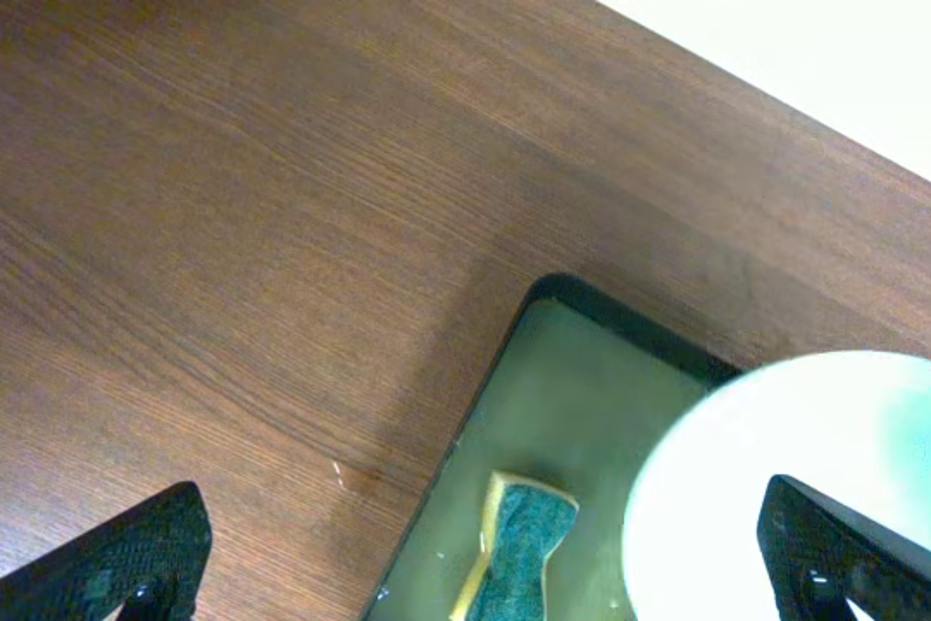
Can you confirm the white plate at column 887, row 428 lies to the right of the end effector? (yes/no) yes
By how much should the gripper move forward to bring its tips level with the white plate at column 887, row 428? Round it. 12 cm
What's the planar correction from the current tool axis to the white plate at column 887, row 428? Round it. 17 cm to the right and 8 cm down
